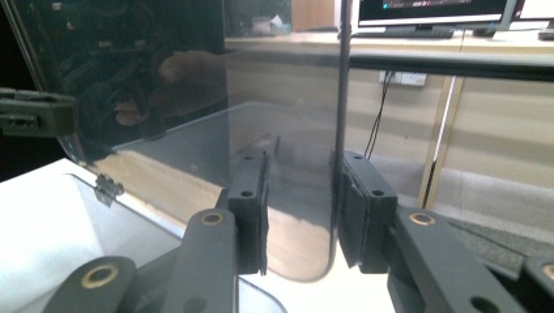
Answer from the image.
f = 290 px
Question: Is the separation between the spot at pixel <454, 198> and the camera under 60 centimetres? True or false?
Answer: false

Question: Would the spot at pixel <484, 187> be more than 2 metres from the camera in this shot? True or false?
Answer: false

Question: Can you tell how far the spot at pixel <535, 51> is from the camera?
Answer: about 87.8 centimetres

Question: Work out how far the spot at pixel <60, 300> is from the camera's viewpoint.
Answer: about 4.9 centimetres

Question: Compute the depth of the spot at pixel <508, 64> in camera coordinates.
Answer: about 65.7 centimetres

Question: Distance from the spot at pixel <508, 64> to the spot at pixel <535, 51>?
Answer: about 36.0 centimetres

